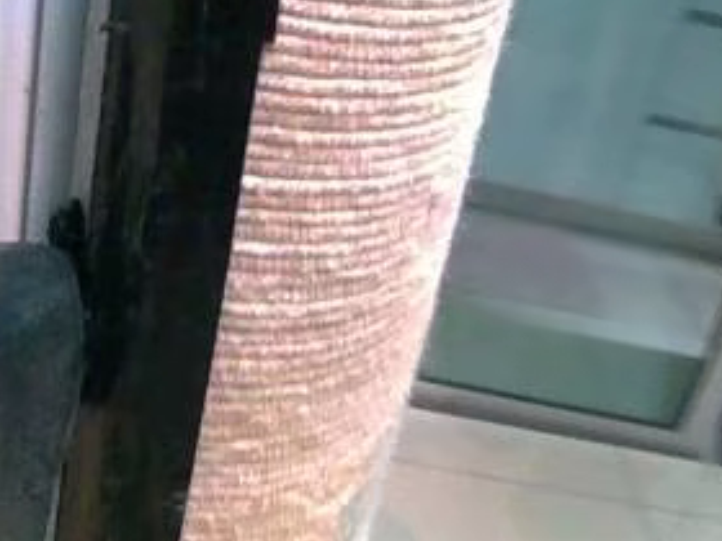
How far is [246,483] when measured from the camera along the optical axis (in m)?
0.11

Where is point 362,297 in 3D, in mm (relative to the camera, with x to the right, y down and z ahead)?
(0, 3, 110)

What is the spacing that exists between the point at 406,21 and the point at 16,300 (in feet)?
0.14

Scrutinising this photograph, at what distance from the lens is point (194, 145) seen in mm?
84

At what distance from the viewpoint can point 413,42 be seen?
0.10 metres

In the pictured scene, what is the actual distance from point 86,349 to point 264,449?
0.03m

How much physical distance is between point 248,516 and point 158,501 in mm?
15

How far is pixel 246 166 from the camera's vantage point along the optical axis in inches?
3.72

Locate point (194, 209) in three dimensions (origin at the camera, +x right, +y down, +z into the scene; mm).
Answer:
(-14, -5, 87)

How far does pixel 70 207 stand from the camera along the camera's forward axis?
9.3 centimetres

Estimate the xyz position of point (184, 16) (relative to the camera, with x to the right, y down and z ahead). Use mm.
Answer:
(-13, -19, 78)

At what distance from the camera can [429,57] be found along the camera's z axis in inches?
3.90

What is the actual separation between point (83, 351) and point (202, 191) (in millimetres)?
19

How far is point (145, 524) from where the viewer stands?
0.10 m

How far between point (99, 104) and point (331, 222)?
0.03 meters

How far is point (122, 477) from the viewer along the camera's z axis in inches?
3.88

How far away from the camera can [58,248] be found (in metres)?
0.09
